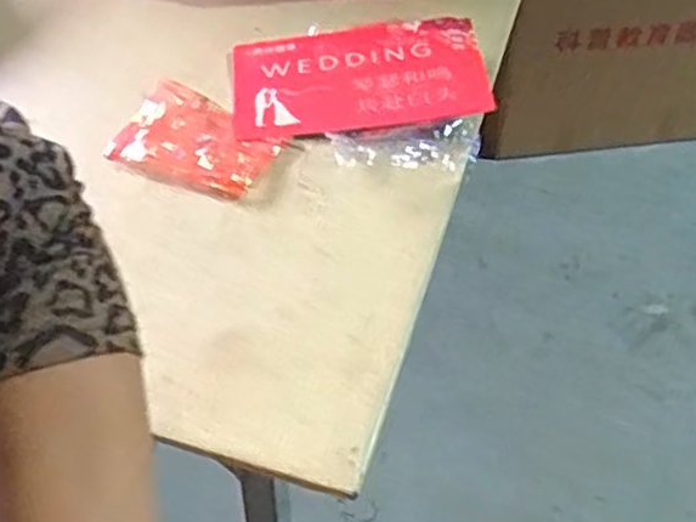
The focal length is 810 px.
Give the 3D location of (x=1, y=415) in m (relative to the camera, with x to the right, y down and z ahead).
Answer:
(-0.137, 0.061, 0.318)

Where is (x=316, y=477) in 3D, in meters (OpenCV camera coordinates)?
(-0.027, 0.182, 0.684)

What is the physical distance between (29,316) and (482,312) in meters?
1.46

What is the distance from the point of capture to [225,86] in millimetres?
1087

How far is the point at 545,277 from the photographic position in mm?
1815

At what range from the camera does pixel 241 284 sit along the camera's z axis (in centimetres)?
83.1

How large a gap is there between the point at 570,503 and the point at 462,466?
0.638ft

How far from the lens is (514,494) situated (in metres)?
1.45

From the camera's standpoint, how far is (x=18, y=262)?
33.0 centimetres

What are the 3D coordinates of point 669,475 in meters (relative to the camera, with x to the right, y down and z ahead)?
(0.572, 0.381, 1.463)

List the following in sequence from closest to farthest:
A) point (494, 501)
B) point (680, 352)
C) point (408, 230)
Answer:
1. point (408, 230)
2. point (494, 501)
3. point (680, 352)

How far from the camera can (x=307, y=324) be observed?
800 millimetres

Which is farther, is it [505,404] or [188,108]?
[505,404]

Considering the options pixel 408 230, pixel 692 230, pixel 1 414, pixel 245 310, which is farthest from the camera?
pixel 692 230

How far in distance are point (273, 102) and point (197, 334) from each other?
14.34 inches

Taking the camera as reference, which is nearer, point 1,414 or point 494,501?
point 1,414

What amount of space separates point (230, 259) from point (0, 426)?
0.54 metres

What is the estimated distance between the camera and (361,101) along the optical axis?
1.04 m

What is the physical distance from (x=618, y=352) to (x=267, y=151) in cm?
100.7

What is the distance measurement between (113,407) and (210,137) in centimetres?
67.4

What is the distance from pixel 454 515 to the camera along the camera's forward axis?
4.628 ft

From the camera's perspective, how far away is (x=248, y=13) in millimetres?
1170

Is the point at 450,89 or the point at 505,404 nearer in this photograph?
the point at 450,89
